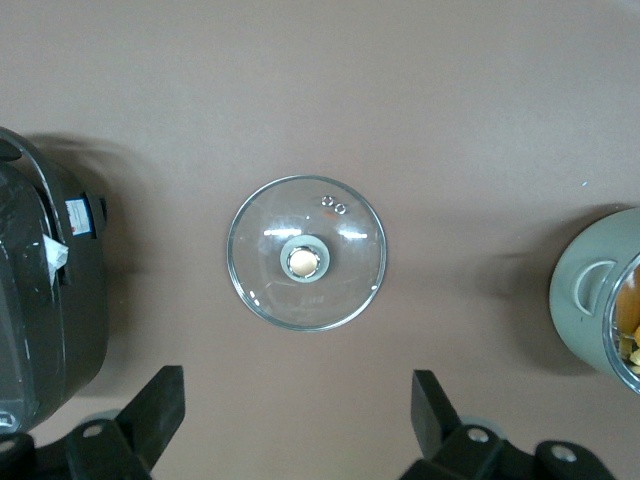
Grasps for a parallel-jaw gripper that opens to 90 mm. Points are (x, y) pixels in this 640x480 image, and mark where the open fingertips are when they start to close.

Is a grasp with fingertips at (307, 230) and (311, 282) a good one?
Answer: Yes

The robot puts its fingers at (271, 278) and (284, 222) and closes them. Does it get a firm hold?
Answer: No

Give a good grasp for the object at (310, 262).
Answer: [[298, 284], [310, 228]]

